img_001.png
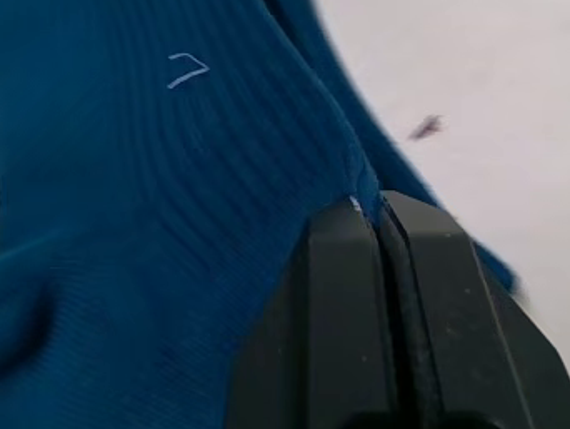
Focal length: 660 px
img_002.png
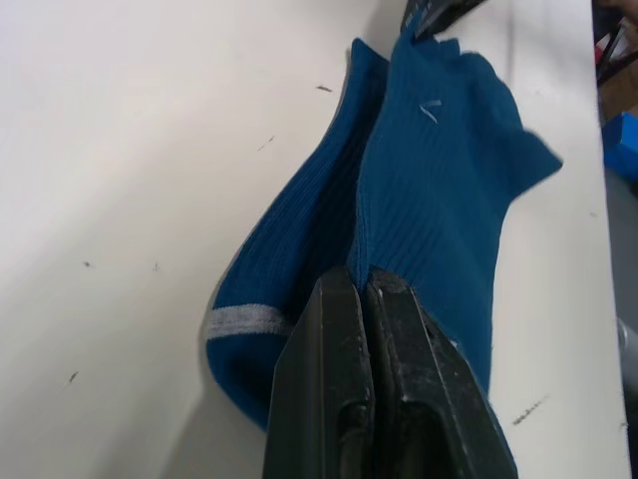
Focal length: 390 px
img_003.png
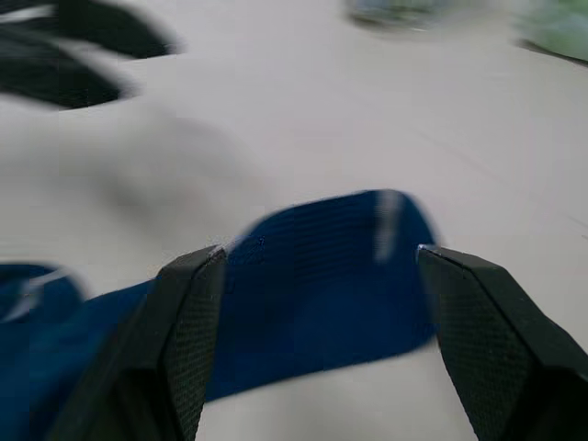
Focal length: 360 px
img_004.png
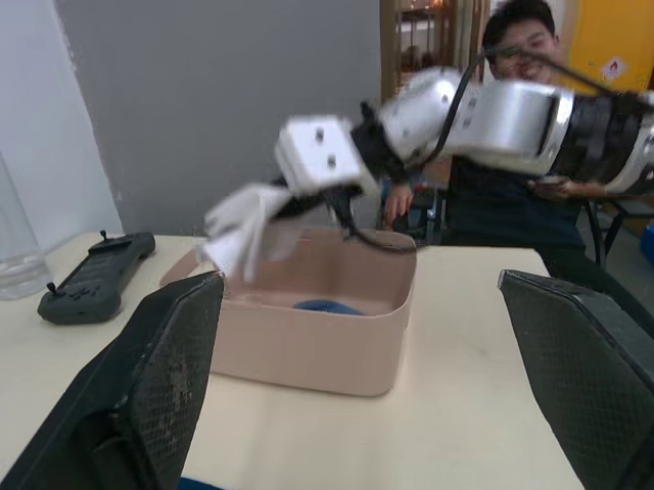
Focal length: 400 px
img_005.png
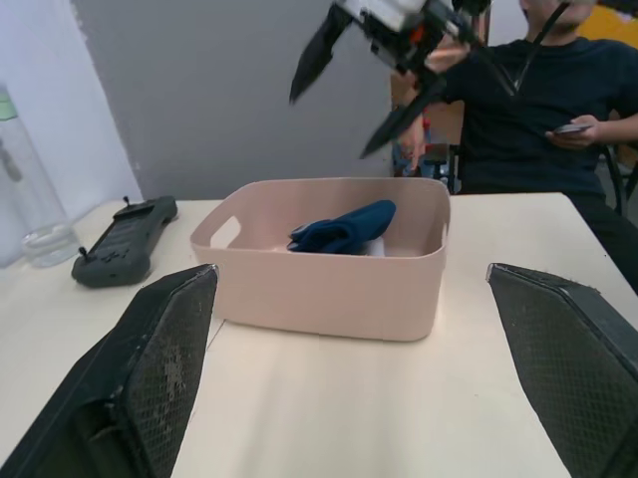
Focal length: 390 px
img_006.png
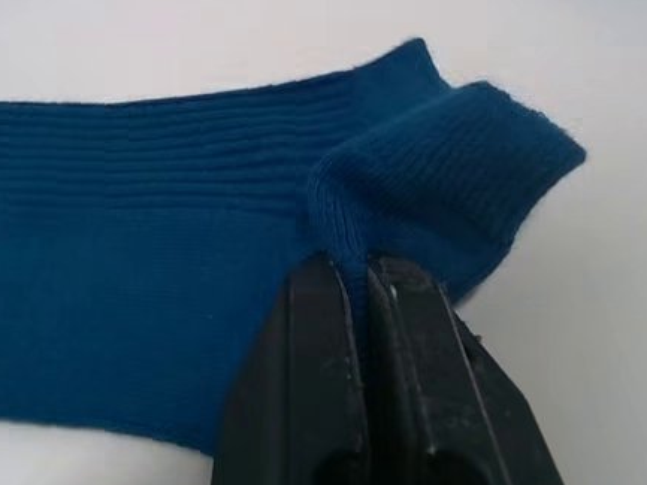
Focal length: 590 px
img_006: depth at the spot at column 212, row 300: 100 mm
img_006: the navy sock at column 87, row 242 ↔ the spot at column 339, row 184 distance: 48 mm
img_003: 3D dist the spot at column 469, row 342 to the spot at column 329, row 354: 88 mm
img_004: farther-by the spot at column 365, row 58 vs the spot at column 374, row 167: 322 mm
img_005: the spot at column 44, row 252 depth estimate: 568 mm
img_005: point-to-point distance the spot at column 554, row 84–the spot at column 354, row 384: 933 mm
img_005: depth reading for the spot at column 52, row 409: 55 mm
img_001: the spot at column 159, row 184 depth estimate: 131 mm
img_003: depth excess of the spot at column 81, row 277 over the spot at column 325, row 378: 52 mm
